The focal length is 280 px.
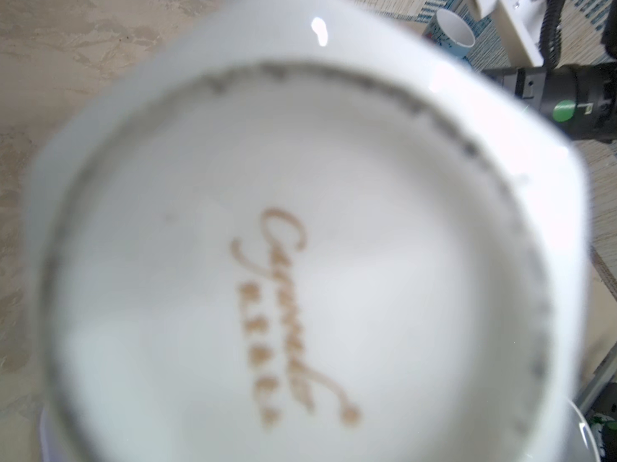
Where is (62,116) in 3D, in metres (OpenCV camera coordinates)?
(-0.248, -0.109, 0.294)

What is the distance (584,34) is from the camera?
47.6 centimetres

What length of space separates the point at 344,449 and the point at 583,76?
0.947ft

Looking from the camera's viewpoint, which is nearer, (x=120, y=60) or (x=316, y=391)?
(x=316, y=391)

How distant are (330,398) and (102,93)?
384 mm

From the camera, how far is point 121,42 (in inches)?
13.63

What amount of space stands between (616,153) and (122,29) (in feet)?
2.669

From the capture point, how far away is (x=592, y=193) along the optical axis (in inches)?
20.63

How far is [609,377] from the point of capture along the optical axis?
417 millimetres

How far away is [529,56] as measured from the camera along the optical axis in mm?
201

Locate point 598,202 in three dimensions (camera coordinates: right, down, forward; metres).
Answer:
(0.572, -0.052, 0.521)

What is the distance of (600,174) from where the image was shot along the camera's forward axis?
50.7 centimetres

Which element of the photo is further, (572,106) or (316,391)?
(572,106)

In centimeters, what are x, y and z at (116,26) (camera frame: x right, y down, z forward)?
(-23.8, -23.9, 35.2)

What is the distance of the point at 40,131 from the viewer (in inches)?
11.12

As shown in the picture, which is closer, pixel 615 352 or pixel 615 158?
pixel 615 352

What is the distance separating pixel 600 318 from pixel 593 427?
19.6cm

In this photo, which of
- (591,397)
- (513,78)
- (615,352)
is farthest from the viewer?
(615,352)

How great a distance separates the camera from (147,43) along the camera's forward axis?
35.7 centimetres

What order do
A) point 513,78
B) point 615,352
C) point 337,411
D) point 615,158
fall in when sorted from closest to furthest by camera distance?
1. point 337,411
2. point 513,78
3. point 615,352
4. point 615,158

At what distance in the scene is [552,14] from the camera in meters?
0.191

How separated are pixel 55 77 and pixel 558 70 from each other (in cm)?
47.6

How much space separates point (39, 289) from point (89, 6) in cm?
43.6
